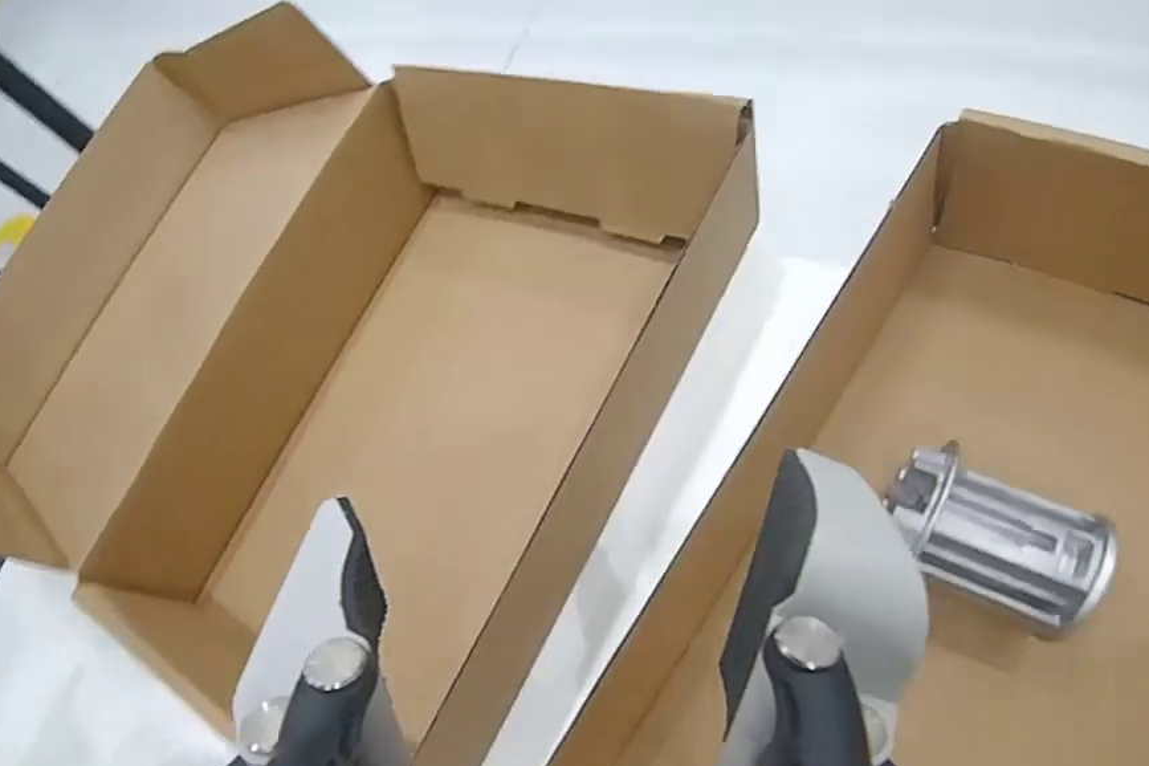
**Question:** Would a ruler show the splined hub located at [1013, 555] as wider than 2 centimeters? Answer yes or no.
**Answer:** yes

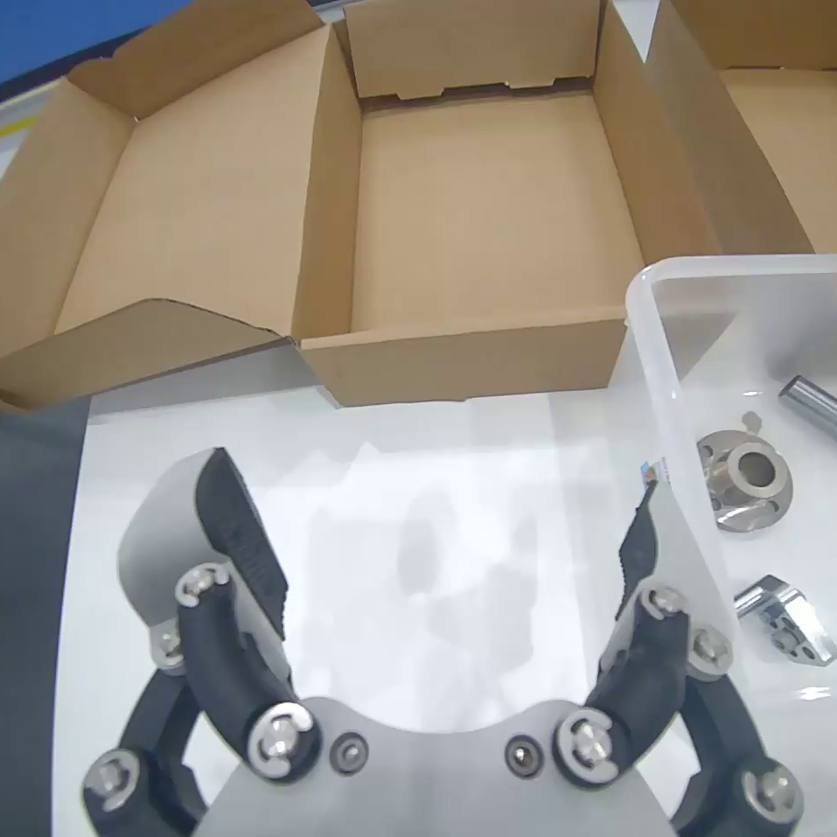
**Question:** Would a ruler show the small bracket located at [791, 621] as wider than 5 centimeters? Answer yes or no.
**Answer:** no

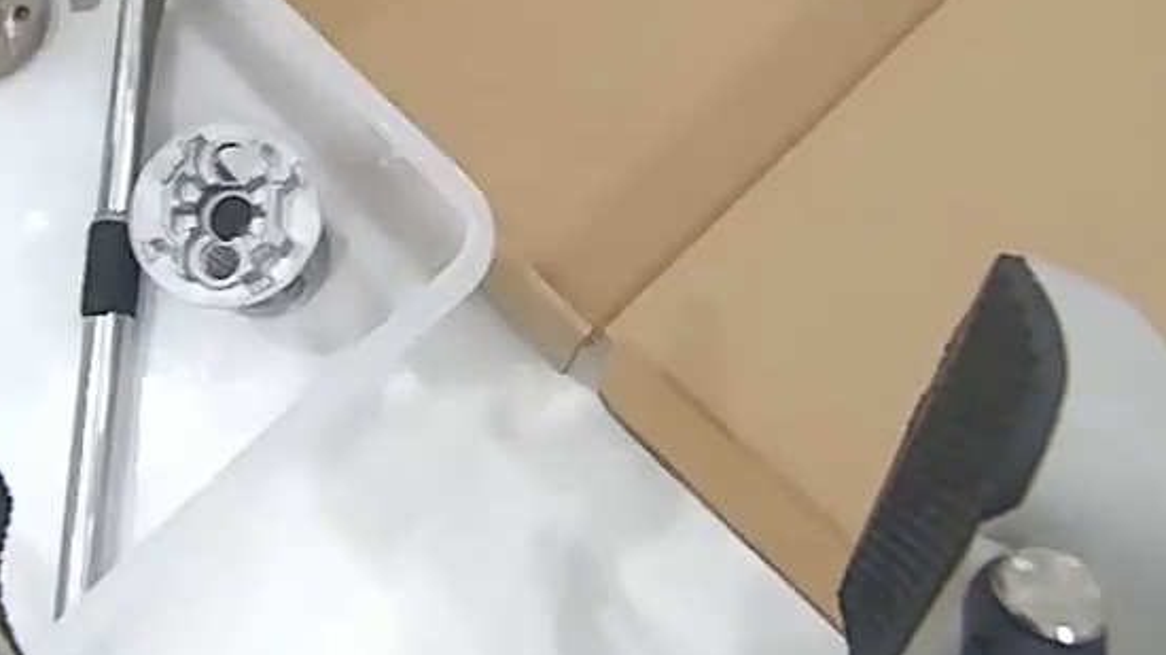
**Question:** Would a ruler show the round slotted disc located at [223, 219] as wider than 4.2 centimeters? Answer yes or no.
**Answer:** yes

